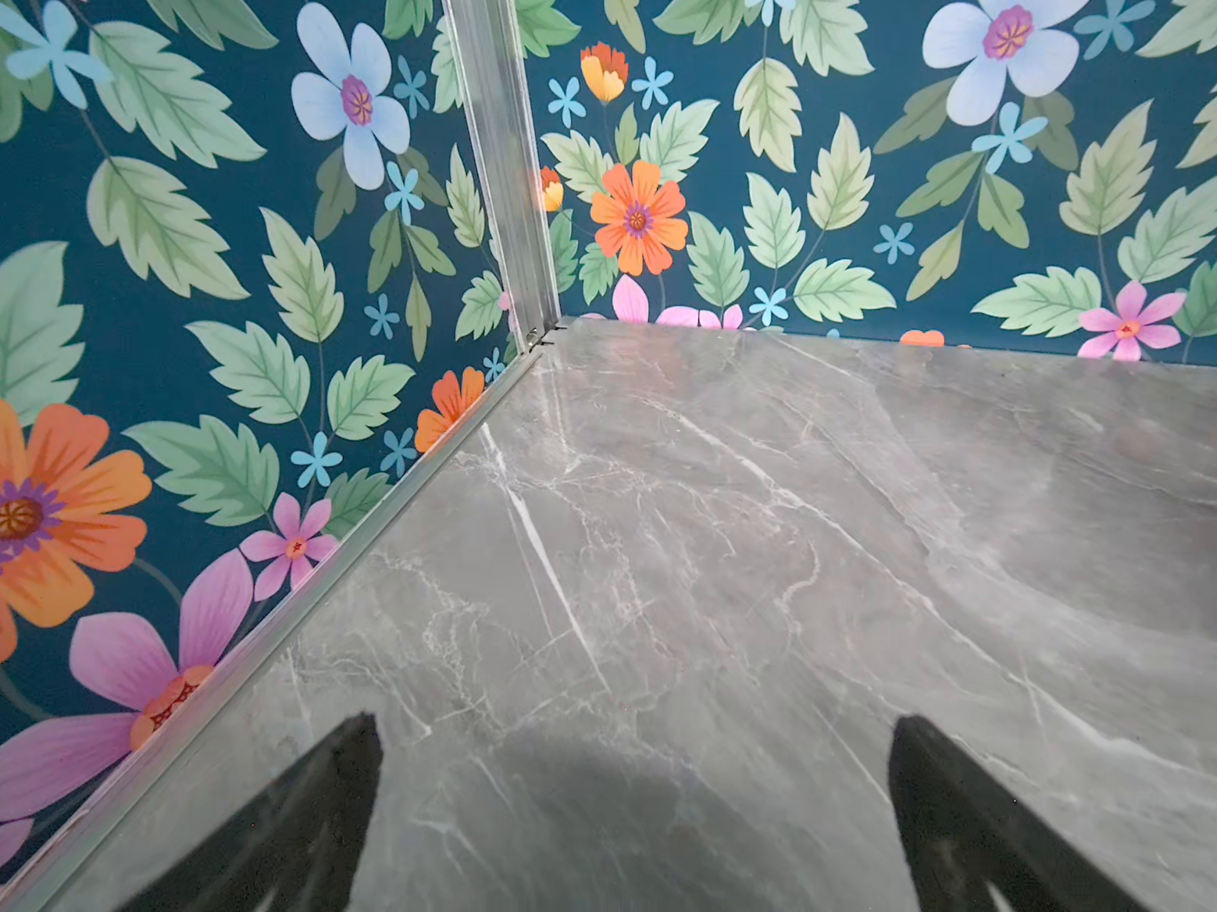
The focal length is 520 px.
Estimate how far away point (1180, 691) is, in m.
0.19
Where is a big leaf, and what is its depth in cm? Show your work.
Location: (139, 211)
Endpoints: (135, 273), (197, 204)
Span in pixels = √((197 − 135)² + (273 − 204)²) = 93 px
Actual span ≈ 4.2 cm
Depth = focal length × actual span / span in pixels = 520 × 4.2 / 93 = 23.5 cm
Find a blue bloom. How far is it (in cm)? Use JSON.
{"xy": [1097, 25], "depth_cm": 30.6}
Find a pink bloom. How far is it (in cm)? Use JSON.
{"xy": [1129, 331], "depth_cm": 37.8}
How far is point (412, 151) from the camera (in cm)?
37.3
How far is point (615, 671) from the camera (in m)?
0.21
